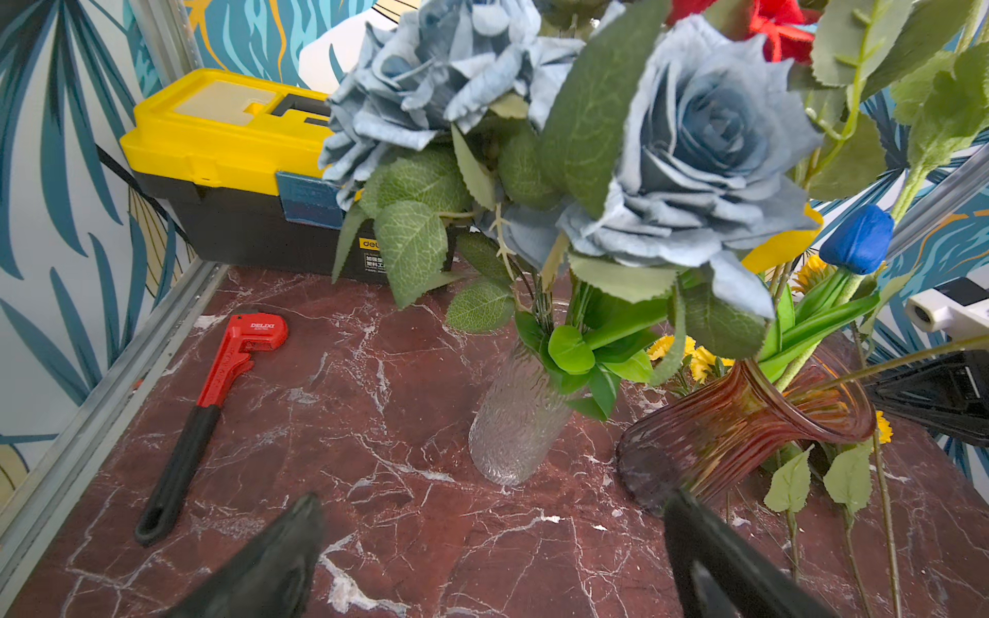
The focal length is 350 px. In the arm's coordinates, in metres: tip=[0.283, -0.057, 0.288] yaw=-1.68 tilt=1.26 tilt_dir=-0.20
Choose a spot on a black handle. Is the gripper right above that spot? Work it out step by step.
Black handle: at (163, 509)
Where the gripper would land: (403, 615)
Gap right in the image ≈ -0.207 m
Gap up in the image ≈ 0.060 m
Image right, in the arm's axes = (cos(yaw), sin(yaw)) = (cos(-1.68), sin(-1.68)) = (-0.109, -0.994)
Image up, in the arm's axes = (-sin(yaw), cos(yaw)) = (0.994, -0.109)
Move = gap right × image right + gap up × image up = -0.207 × (-0.109, -0.994) + 0.060 × (0.994, -0.109) = (0.082, 0.199) m
New position = tip + move = (0.283, -0.057) + (0.082, 0.199) = (0.365, 0.142) m
Length of the move = √(0.082² + 0.199²) = 0.215 m
Lined up (within 0.02 m)? 0.215 ≥ 0.02, so no
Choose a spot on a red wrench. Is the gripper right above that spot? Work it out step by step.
Red wrench: at (255, 331)
Where the gripper would land: (403, 615)
Gap right in the image ≈ -0.207 m
Gap up in the image ≈ 0.230 m
Image right, in the arm's axes = (cos(yaw), sin(yaw)) = (cos(-1.68), sin(-1.68)) = (-0.109, -0.994)
Image up, in the arm's axes = (-sin(yaw), cos(yaw)) = (0.994, -0.109)
Move = gap right × image right + gap up × image up = -0.207 × (-0.109, -0.994) + 0.230 × (0.994, -0.109) = (0.251, 0.181) m
New position = tip + move = (0.283, -0.057) + (0.251, 0.181) = (0.534, 0.124) m
Length of the move = √(0.251² + 0.181²) = 0.309 m
Lined up (within 0.02 m)? 0.309 ≥ 0.02, so no
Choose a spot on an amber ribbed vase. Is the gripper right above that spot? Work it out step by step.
Amber ribbed vase: at (695, 447)
Where the gripper would land: (403, 615)
Gap right in the image ≈ 0.242 m
Gap up in the image ≈ 0.109 m
Image right, in the arm's axes = (cos(yaw), sin(yaw)) = (cos(-1.68), sin(-1.68)) = (-0.109, -0.994)
Image up, in the arm's axes = (-sin(yaw), cos(yaw)) = (0.994, -0.109)
Move = gap right × image right + gap up × image up = 0.242 × (-0.109, -0.994) + 0.109 × (0.994, -0.109) = (0.082, -0.252) m
New position = tip + move = (0.283, -0.057) + (0.082, -0.252) = (0.365, -0.309) m
Length of the move = √(0.082² + (-0.252)²) = 0.265 m
Lined up (within 0.02 m)? 0.265 ≥ 0.02, so no
